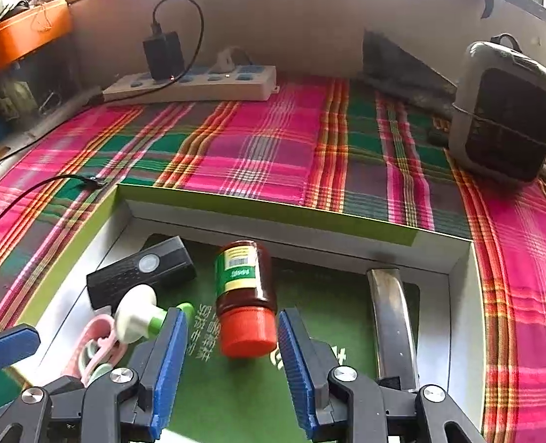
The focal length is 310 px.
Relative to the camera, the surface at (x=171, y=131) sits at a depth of 314 mm.
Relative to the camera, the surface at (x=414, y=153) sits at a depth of 281 mm.
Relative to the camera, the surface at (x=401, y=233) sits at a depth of 164 mm.
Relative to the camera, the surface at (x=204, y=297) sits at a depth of 172 mm.
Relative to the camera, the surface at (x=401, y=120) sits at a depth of 330 mm.
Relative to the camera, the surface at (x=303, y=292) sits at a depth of 174 mm.
